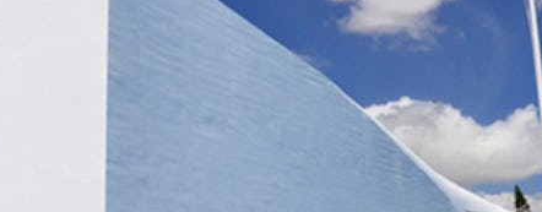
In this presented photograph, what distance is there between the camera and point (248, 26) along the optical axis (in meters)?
13.6

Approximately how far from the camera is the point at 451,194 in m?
18.5

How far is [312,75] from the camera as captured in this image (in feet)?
48.0

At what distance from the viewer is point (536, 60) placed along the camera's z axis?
18.9 m

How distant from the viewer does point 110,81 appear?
1066cm

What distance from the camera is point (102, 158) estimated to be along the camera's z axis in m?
10.4
